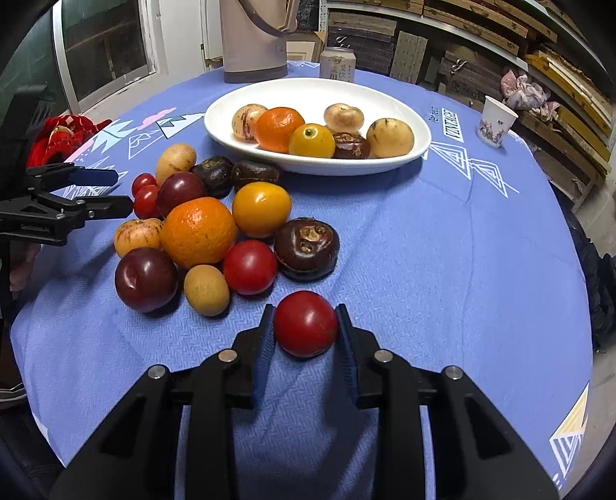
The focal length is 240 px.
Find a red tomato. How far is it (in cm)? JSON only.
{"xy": [305, 323], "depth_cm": 10.0}
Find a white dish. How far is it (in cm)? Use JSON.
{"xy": [416, 154], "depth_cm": 17.5}
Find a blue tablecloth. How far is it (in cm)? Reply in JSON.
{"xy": [443, 269], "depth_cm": 14.9}
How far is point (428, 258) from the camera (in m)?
0.155
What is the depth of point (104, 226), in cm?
16.7
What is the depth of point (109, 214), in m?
0.133
